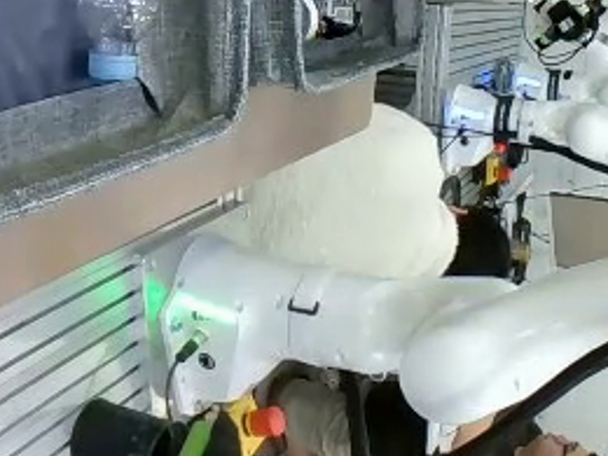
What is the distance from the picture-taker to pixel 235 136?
76.1 centimetres

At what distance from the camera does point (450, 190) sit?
2105 mm

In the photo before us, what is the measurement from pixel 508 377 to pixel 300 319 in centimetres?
23.8

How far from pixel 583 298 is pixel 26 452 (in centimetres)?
55.7

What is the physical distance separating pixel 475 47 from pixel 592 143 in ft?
1.853

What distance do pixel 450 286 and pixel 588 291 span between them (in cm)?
16.4

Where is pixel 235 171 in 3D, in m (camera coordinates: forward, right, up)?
(0.773, -0.064, 0.051)

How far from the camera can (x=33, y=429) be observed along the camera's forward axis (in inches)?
30.75

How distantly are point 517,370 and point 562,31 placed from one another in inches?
45.87

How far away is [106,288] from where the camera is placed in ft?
2.847

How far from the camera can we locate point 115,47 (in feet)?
1.746

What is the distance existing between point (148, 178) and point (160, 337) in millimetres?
340

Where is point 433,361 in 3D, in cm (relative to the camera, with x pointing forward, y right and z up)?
(82.6, 12.7, -13.3)

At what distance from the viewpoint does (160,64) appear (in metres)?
0.604

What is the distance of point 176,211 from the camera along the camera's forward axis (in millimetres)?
695

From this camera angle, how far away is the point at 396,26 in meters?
0.892

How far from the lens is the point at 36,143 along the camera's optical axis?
1.686 feet

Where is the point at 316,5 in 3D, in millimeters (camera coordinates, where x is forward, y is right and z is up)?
(778, 9, 208)

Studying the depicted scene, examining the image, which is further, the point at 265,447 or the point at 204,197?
the point at 265,447
